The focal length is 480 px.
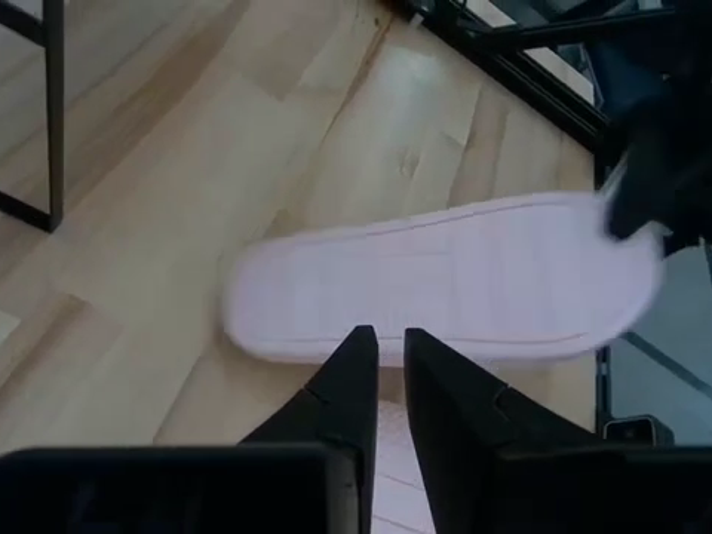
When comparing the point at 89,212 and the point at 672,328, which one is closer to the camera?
the point at 89,212

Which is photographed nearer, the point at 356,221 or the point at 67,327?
the point at 67,327

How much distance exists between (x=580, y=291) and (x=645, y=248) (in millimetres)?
46

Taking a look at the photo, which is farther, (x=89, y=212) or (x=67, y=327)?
(x=89, y=212)

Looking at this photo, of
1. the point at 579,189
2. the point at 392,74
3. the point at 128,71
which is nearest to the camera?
the point at 128,71

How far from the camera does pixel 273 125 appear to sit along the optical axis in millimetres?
414

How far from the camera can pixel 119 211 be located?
312 mm

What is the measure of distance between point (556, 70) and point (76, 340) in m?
0.761

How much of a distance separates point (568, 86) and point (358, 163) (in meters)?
0.482

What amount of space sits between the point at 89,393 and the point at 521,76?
632mm

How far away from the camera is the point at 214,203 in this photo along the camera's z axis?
0.349 m

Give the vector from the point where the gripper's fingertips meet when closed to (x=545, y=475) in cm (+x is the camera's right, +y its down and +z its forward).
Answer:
(1.1, 0.0, -6.3)

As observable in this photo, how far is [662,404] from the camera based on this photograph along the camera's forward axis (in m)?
2.005

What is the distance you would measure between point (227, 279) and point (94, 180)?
0.357 feet

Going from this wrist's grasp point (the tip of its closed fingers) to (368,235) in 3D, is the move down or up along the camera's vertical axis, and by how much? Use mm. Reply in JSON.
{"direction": "up", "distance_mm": 40}

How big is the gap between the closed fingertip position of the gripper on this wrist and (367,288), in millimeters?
182

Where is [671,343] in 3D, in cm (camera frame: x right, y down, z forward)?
(146.8, 35.7, 224.9)

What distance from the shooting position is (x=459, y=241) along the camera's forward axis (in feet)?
0.954

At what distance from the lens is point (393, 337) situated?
0.912 ft

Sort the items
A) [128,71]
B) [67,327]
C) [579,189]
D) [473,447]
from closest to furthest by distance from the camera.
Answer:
[473,447], [67,327], [128,71], [579,189]

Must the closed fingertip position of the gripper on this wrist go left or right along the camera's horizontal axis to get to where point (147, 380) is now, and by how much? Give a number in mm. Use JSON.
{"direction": "left", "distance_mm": 129}

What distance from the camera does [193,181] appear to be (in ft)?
1.145

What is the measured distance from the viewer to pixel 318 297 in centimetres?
29.3

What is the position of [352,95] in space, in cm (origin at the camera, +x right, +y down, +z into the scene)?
(-0.4, -17.2, 48.3)

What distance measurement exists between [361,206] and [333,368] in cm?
34.4

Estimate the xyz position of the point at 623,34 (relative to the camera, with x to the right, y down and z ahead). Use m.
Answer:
(0.311, -0.270, 0.563)

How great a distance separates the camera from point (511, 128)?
60.9cm
